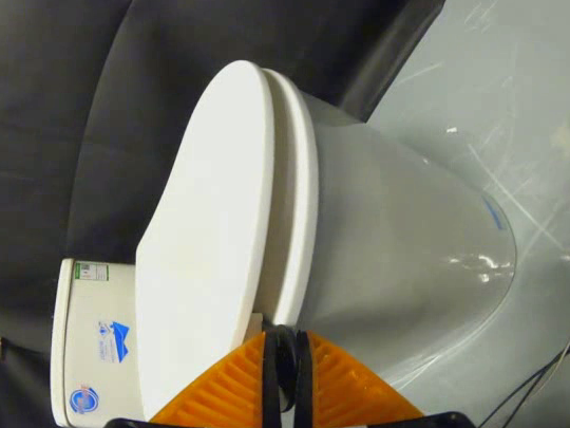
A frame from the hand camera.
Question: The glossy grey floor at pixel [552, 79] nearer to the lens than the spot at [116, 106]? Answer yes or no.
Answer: Yes

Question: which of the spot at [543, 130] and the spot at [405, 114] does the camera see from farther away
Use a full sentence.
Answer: Of the spot at [543, 130] and the spot at [405, 114], the camera is farther from the spot at [405, 114].

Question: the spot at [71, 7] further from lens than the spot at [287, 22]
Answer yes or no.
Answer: No

